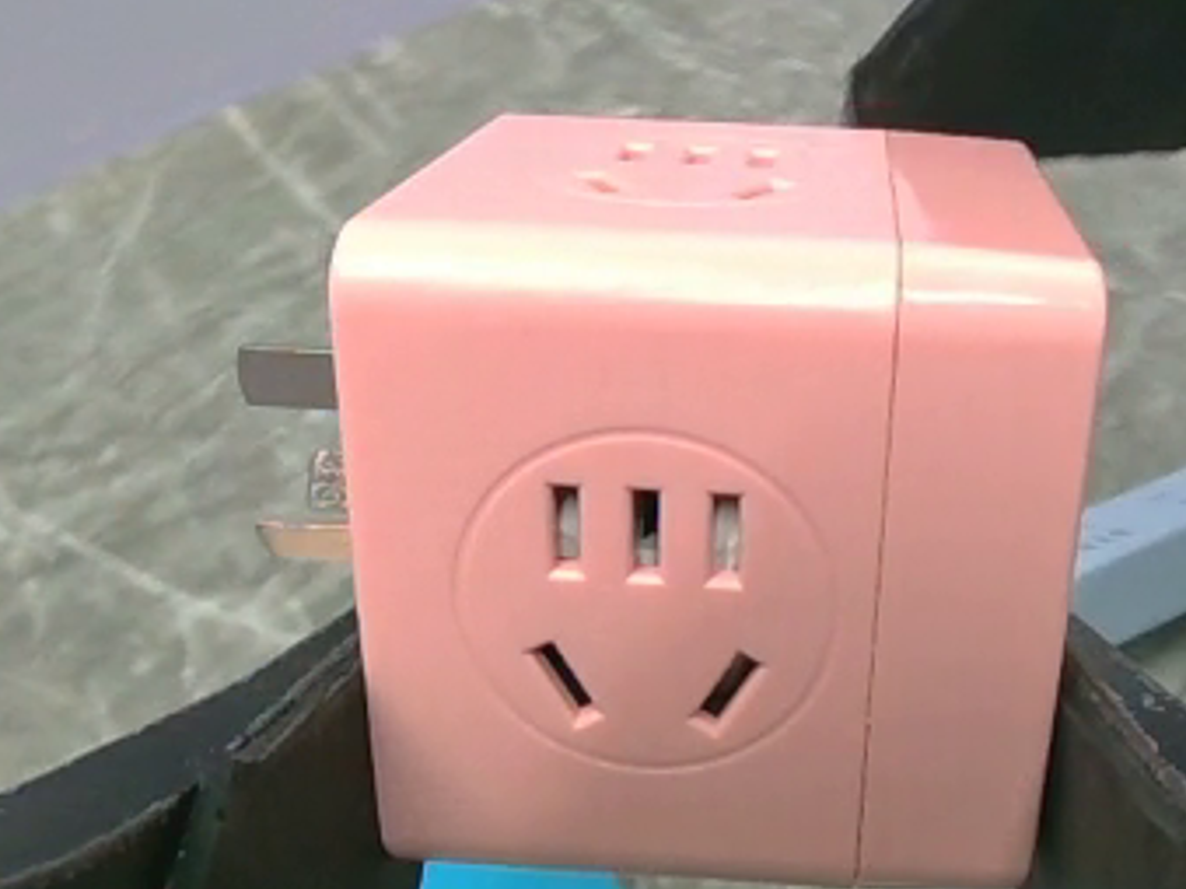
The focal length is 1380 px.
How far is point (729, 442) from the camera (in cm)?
10.4
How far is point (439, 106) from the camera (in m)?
0.647
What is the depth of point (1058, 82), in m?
0.186
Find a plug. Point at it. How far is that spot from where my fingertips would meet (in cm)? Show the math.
Where the fingertips would meet: at (727, 616), depth ~ 14.9 cm
Plug: at (711, 407), depth ~ 10.3 cm
Forward = object depth - fingertip depth = 10.3 - 14.9 = -4.6 cm
Right of the fingertips ~ 0.1 cm
Down from the fingertips ~ -2.1 cm
Straight-line distance = sqrt(forward**2 + right**2 + down**2) = sqrt((-4.6)**2 + 0.1**2 + (-2.1)**2) = 5.1 cm
